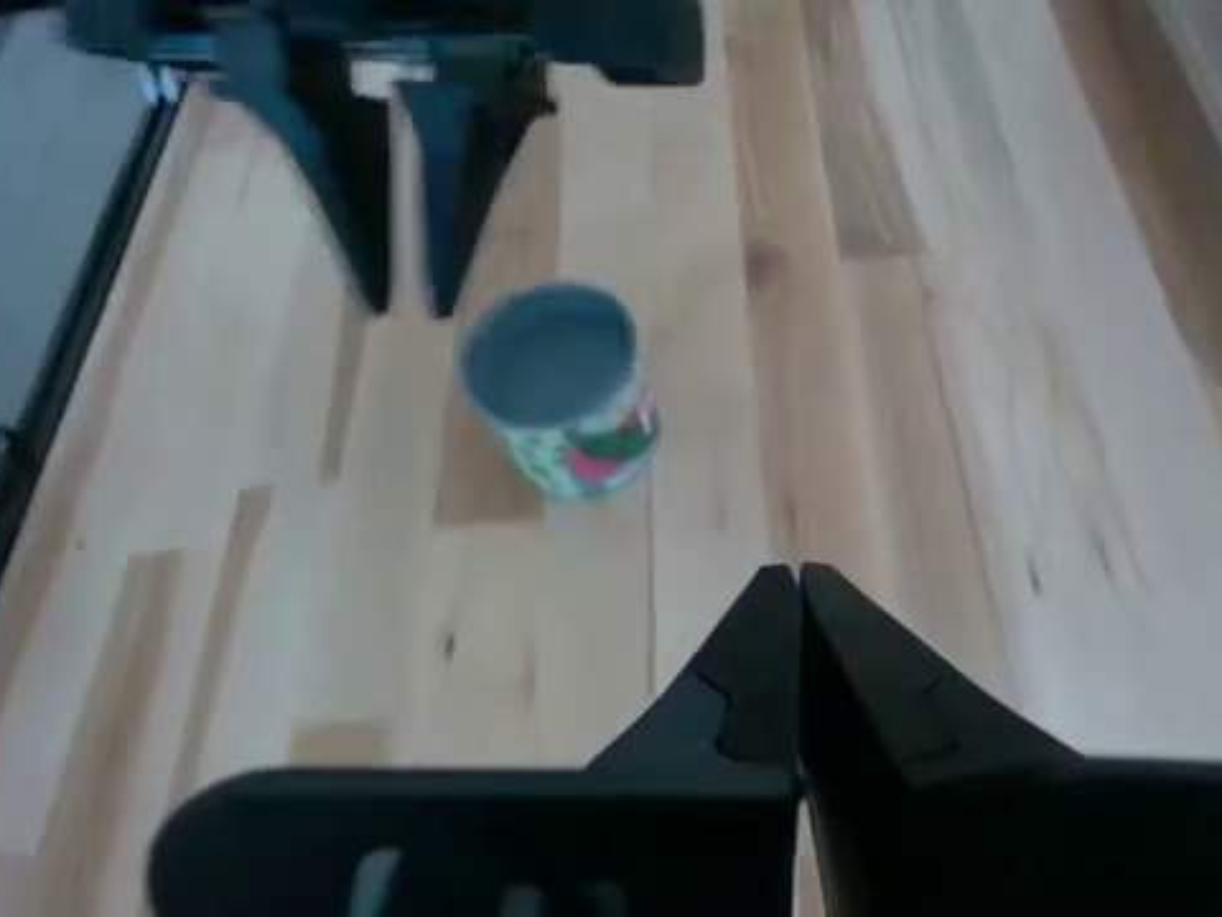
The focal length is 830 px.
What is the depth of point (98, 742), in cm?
30.4
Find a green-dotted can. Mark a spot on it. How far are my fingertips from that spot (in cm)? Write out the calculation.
Where the fingertips would meet: at (788, 605), depth ~ 10.9 cm
Green-dotted can: at (553, 380), depth ~ 29.1 cm
Forward = object depth - fingertip depth = 29.1 - 10.9 = 18.2 cm
Right of the fingertips ~ -6.5 cm
Down from the fingertips ~ -4.8 cm
Total distance = sqrt(forward**2 + right**2 + down**2) = sqrt(18.2**2 + (-6.5)**2 + (-4.8)**2) = 19.9 cm
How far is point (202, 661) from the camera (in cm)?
31.5
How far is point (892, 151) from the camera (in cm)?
40.3
